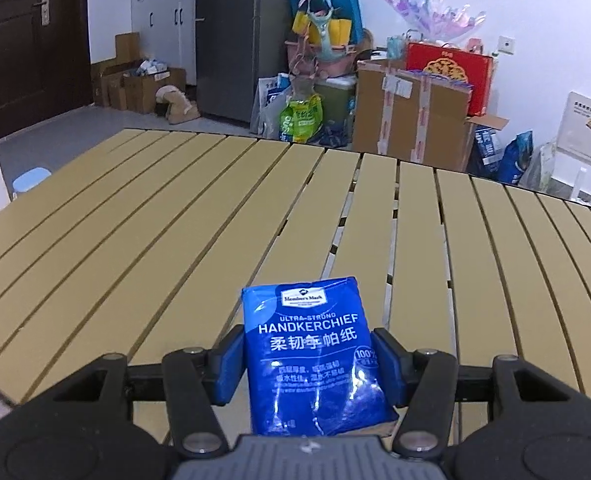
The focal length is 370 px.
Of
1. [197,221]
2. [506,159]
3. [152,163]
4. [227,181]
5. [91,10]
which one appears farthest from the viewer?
[91,10]

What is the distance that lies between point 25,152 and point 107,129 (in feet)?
2.082

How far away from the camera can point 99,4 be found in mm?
2412

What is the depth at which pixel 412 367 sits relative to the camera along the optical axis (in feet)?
0.341

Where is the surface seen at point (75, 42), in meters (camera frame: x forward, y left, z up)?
(2.427, 1.899, 1.687)

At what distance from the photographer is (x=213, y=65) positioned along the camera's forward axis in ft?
6.867

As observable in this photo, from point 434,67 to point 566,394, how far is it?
66.40 inches

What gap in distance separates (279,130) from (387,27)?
34.32 inches

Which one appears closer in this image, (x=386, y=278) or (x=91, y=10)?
(x=386, y=278)

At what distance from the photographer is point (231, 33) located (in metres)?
1.901

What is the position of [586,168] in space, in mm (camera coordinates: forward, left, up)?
(1489, -1534, 387)

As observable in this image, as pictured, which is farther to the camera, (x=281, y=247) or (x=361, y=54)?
(x=361, y=54)

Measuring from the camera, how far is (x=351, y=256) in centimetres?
36.6

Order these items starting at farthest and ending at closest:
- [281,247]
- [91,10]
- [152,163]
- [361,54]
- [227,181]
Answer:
[91,10] → [361,54] → [152,163] → [227,181] → [281,247]

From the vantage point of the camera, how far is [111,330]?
0.890 ft

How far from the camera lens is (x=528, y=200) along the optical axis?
49.9cm

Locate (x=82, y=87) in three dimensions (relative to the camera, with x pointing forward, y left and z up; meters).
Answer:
(2.689, 1.897, 1.349)

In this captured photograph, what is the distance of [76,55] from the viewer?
2495mm

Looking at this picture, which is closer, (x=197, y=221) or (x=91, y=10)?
(x=197, y=221)

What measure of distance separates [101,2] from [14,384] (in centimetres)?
344.7

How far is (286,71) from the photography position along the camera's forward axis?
83.36 inches

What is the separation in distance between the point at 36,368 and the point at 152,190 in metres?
0.292

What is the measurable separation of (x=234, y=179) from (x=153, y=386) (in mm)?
423
